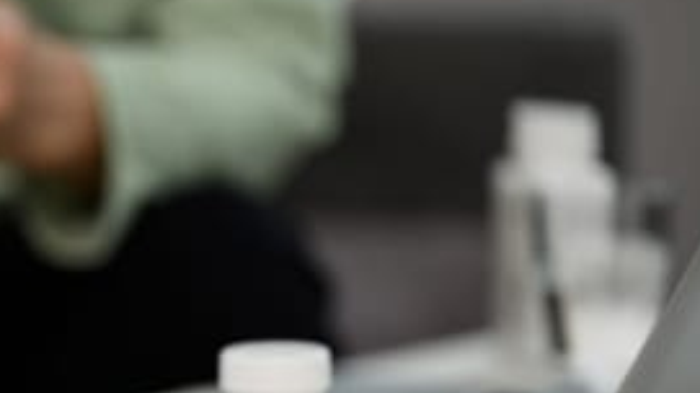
Please estimate the real-world length of the blurred white bottle in background at (551, 231), taking its longest visible dimension. Measure in m. Return JSON. Answer: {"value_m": 0.14}
The blurred white bottle in background at (551, 231) — how wide is it in reality, in m? Return JSON. Answer: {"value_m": 0.07}
